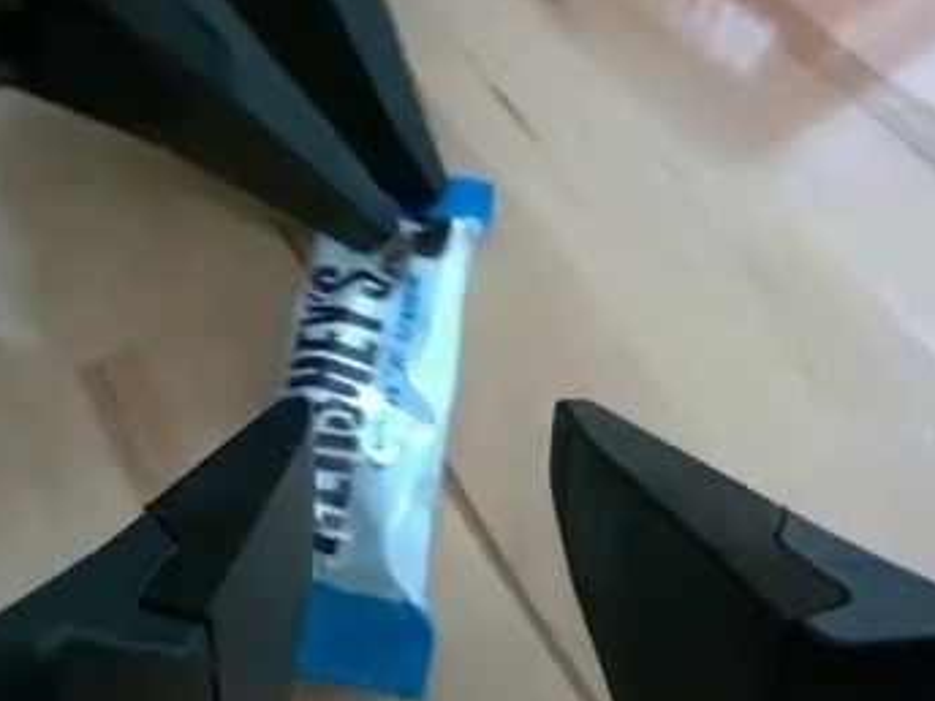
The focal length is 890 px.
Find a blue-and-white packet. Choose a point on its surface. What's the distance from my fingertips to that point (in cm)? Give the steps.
Where the fingertips would meet: at (459, 448), depth ≈ 10.9 cm
Blue-and-white packet: at (381, 302), depth ≈ 14.6 cm
Forward = object depth − fingertip depth = 14.6 − 10.9 = 3.7 cm
Right of the fingertips ≈ -0.9 cm
Down from the fingertips ≈ -1.8 cm
Distance = √(forward² + right² + down²) = √(3.7² + (-0.9)² + (-1.8)²) = 4.2 cm
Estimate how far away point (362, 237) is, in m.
0.156
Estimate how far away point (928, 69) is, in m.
0.193
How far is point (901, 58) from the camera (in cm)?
19.5
